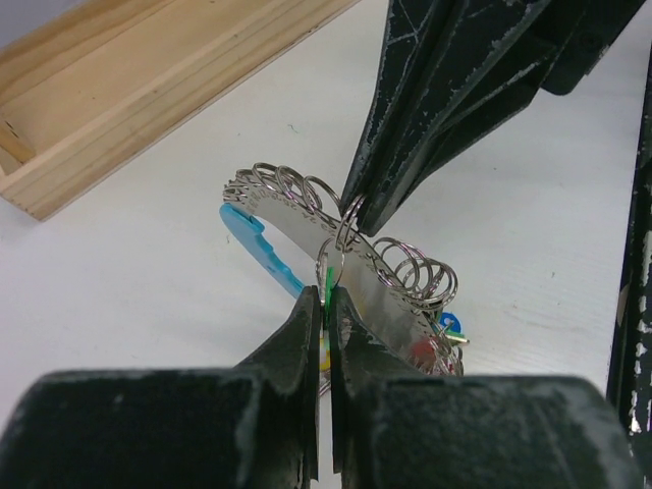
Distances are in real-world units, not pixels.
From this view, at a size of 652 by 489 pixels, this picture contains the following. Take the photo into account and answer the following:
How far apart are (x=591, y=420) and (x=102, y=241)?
1.377ft

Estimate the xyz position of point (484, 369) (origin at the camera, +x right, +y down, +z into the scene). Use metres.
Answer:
(0.104, 0.086, 0.271)

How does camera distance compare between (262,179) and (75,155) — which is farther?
(75,155)

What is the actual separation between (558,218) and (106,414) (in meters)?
0.35

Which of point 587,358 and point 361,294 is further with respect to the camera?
point 587,358

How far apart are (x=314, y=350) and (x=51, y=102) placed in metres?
0.56

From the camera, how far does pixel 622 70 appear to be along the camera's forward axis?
0.38m

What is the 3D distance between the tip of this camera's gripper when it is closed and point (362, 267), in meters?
0.02

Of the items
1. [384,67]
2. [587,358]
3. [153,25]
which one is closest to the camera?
[384,67]

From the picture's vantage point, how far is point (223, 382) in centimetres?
3.3

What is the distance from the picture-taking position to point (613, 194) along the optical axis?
1.042 ft

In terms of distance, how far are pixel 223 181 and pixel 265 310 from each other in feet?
0.47

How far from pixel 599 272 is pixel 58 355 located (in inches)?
16.98

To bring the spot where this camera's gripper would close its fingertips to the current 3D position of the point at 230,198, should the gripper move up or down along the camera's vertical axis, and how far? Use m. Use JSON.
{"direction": "up", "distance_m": 0.039}

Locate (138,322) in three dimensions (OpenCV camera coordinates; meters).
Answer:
(-0.162, 0.065, 0.329)

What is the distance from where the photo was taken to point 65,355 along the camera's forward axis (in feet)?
1.07

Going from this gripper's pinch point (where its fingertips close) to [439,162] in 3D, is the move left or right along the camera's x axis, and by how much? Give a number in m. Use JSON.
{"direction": "right", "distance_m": 0.040}

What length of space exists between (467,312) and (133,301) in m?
0.27

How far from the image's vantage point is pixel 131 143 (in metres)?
0.41

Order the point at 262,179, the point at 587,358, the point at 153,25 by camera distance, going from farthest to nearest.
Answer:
the point at 153,25 > the point at 587,358 > the point at 262,179

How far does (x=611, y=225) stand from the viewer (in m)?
0.31

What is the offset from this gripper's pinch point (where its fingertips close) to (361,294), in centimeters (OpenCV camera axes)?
(1.4, 0.1, 1.0)

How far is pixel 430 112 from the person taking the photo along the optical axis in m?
0.10

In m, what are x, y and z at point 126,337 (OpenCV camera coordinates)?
(-0.169, 0.077, 0.324)

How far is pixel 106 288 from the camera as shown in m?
0.35

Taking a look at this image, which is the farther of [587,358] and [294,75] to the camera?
[294,75]

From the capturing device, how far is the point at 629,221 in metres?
0.30
